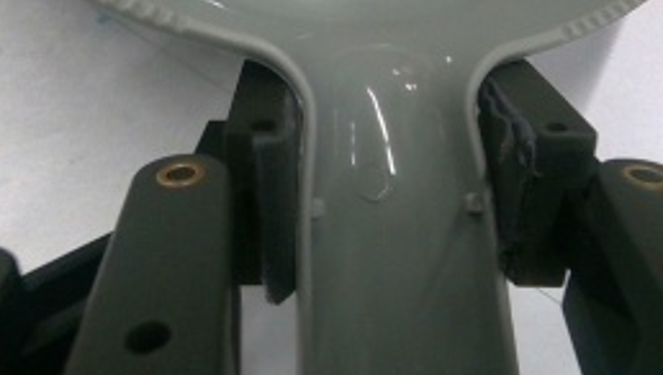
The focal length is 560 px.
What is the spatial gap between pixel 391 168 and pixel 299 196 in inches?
0.59

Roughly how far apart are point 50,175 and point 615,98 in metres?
0.136

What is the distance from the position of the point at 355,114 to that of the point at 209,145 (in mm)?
24

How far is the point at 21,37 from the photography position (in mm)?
118

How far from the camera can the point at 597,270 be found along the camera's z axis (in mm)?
71

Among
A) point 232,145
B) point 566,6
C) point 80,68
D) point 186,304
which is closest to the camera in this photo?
point 186,304

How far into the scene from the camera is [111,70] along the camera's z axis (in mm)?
121

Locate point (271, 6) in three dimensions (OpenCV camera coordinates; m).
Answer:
(-0.012, -0.035, 0.106)

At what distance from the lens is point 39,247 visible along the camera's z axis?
0.115 m

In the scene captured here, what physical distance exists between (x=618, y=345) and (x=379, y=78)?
0.170ft

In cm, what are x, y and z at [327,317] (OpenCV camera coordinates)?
(0.0, 1.8, 7.9)

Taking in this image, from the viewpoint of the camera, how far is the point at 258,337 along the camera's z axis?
11.9 cm

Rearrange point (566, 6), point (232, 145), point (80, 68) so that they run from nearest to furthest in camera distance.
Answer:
point (232, 145) < point (566, 6) < point (80, 68)

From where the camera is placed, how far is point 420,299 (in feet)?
0.259

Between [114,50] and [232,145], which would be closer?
[232,145]

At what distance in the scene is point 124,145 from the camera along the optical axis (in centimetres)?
12.0

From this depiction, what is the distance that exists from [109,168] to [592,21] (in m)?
0.098

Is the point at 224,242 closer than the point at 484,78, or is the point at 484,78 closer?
the point at 224,242

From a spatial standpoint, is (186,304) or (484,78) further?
(484,78)

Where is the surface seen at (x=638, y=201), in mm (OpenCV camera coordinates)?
(38, 2, 68)

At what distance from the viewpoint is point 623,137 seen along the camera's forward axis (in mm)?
141

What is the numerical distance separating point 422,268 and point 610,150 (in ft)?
0.283

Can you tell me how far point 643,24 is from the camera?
0.480 feet
